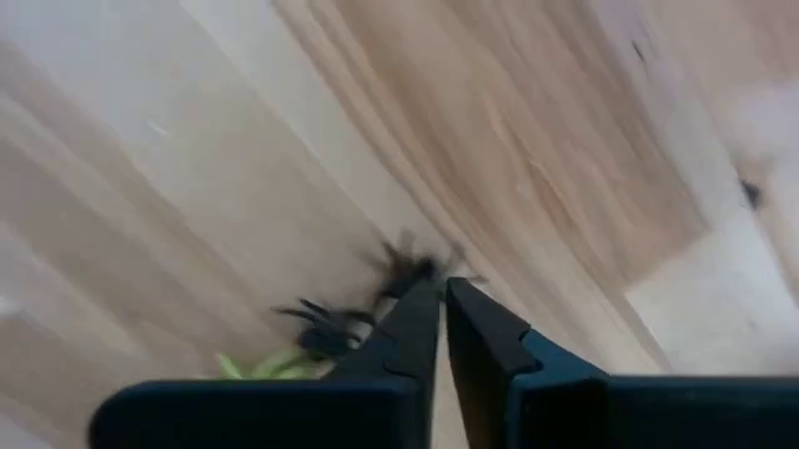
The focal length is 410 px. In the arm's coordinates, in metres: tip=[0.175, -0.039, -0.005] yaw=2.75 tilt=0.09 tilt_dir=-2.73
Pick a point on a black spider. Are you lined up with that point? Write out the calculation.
Black spider: pixel (402, 265)
Spot straight below the gripper: (442, 280)
Gap right in the image ≈ -0.012 m
Gap up in the image ≈ 0.006 m
Image right, in the arm's axes = (cos(yaw), sin(yaw)) = (cos(2.75), sin(2.75)) = (-0.924, 0.382)
Image up, in the arm's axes = (-sin(yaw), cos(yaw)) = (-0.382, -0.924)
Move = gap right × image right + gap up × image up = -0.012 × (-0.924, 0.382) + 0.006 × (-0.382, -0.924) = (0.009, -0.010) m
Target = tip + move = (0.175, -0.039) + (0.009, -0.010) = (0.184, -0.049) m
Length of the move = √(0.009² + (-0.010)²) = 0.013 m
Lined up (within 0.02 m)? 0.013 < 0.02, so yes
